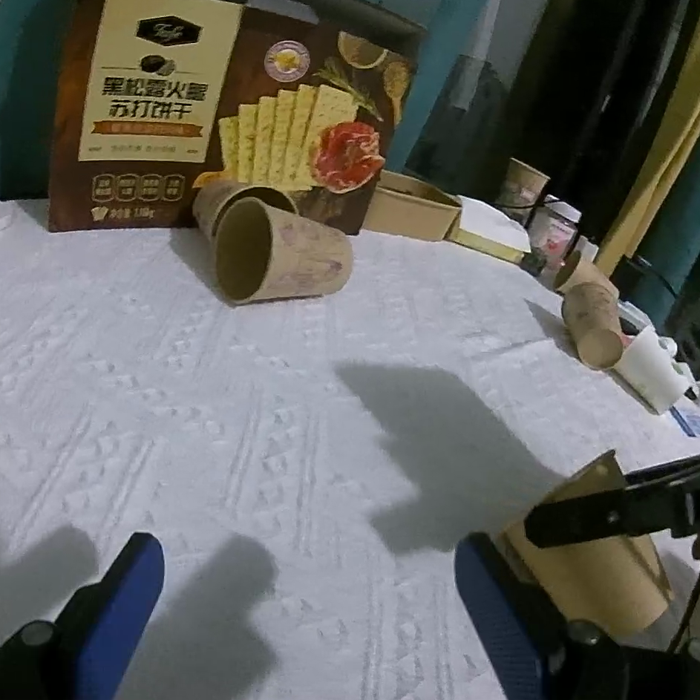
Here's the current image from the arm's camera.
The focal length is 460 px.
Question: How long is it, the tan paper cup at (273, 254)?
Answer: 10.1 cm

Question: So which is further, the tan paper cup at (273, 254) or the brown cup at (591, 307)?
Answer: the brown cup

